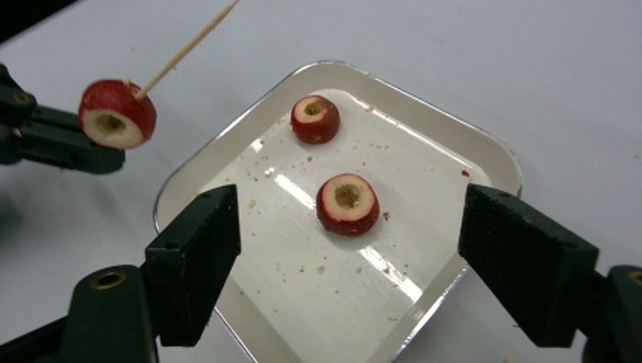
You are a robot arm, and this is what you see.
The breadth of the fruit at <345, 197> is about 1.1 in.
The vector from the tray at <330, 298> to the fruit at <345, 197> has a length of 1.9 in.
